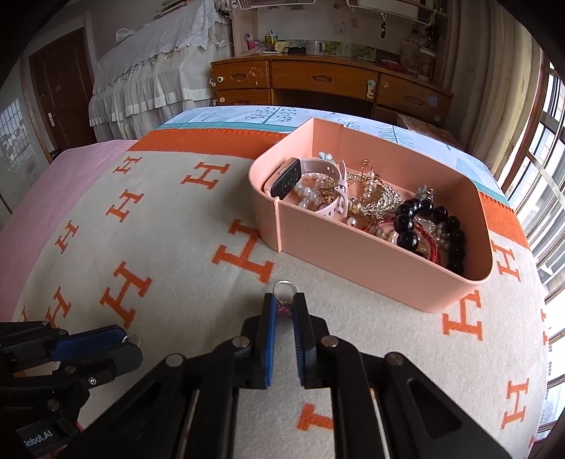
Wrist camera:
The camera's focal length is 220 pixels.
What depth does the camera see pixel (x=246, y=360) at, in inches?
3in
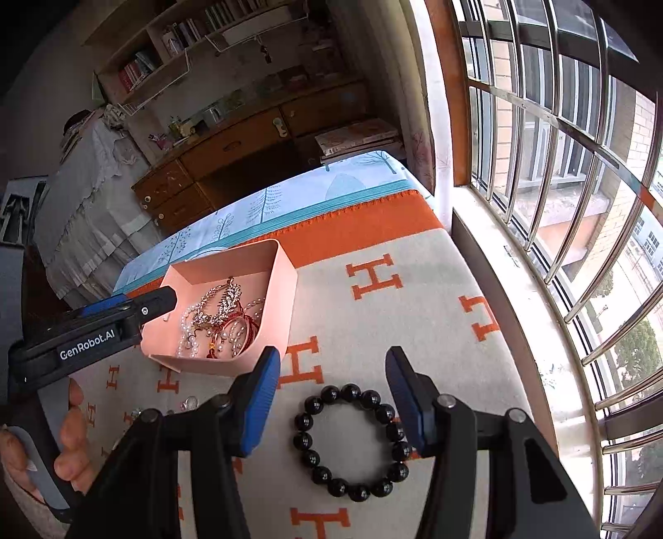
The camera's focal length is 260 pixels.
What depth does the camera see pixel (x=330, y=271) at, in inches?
10in
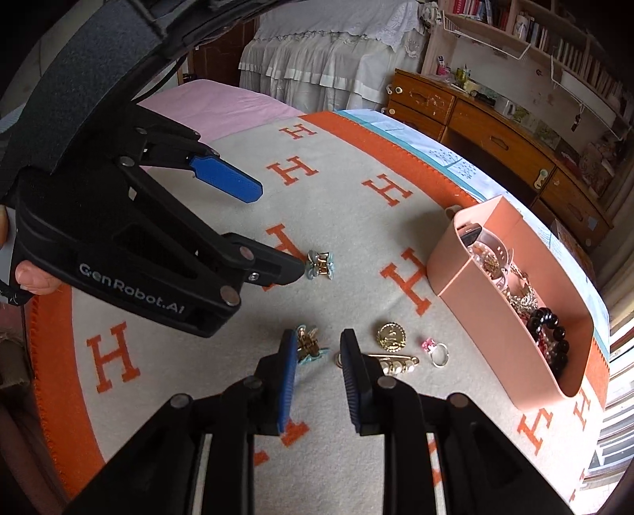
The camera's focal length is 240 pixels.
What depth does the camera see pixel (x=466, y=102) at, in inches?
26in
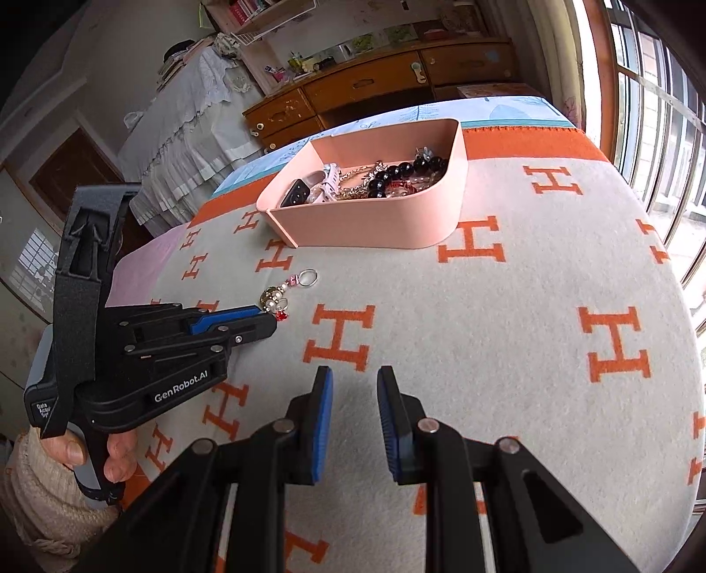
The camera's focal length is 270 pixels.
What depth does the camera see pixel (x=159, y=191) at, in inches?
54in
